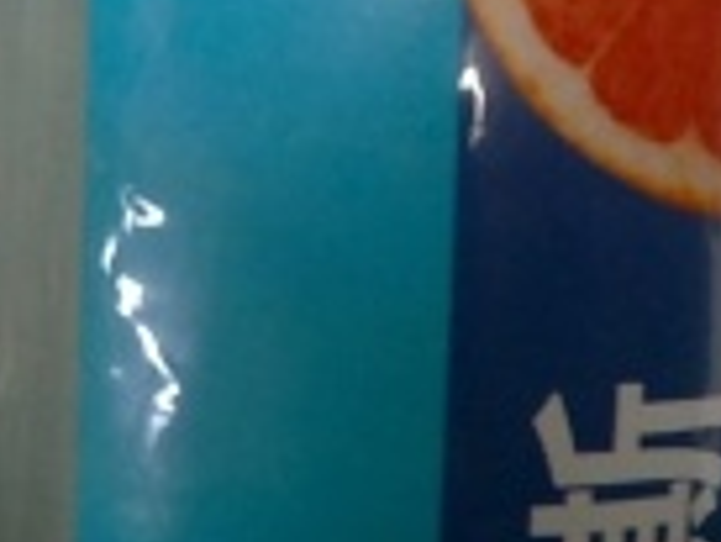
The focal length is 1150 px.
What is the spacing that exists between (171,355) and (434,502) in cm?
1.5

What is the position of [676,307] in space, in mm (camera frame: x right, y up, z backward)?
(16, -2, -62)

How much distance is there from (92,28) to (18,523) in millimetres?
27

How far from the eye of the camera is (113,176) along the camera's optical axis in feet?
0.189

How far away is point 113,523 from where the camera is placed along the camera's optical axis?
0.059 m

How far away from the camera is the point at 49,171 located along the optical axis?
5.9cm

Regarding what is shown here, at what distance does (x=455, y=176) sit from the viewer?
0.057 meters

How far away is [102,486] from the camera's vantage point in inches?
2.32

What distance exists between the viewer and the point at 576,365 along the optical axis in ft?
0.196

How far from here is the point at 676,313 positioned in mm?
62

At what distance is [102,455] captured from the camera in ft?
0.193

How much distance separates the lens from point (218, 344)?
0.057m

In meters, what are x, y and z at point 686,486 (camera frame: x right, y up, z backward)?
(0.017, -0.012, -0.064)

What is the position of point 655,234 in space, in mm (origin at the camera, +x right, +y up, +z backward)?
(15, 2, -60)
